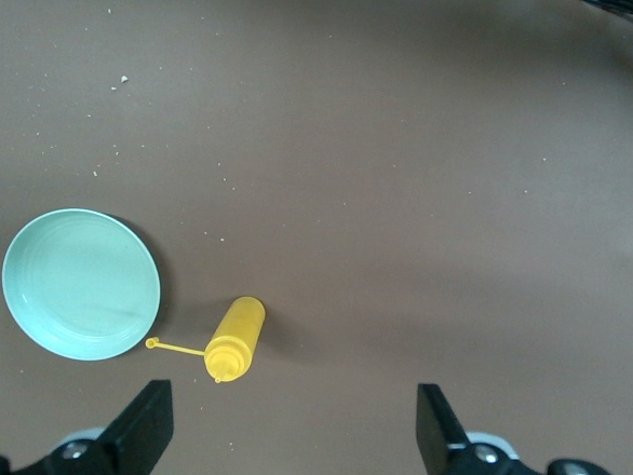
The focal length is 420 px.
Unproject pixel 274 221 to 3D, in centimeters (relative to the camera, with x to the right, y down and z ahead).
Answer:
(-5.3, -2.0, 53.9)

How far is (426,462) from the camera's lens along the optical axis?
133mm

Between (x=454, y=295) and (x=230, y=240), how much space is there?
30.2 centimetres

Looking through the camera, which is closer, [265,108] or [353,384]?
[265,108]

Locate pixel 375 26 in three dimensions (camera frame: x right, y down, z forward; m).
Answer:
(0.071, -0.254, 0.501)

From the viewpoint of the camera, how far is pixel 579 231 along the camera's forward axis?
1.750ft

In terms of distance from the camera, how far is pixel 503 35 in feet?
1.64

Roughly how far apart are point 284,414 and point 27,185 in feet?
1.49

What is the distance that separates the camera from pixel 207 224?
54.0cm

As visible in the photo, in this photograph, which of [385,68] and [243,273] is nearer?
[385,68]

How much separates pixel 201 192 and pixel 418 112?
0.951 feet

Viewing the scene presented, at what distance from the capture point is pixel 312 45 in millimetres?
505

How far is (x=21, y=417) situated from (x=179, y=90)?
50.4 centimetres

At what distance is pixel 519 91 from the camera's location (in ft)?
1.67

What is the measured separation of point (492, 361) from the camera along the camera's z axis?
1.843 ft

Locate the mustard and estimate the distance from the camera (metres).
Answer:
(237, 336), 0.435 metres

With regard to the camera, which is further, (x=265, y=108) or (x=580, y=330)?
(x=580, y=330)

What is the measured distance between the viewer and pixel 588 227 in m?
0.53
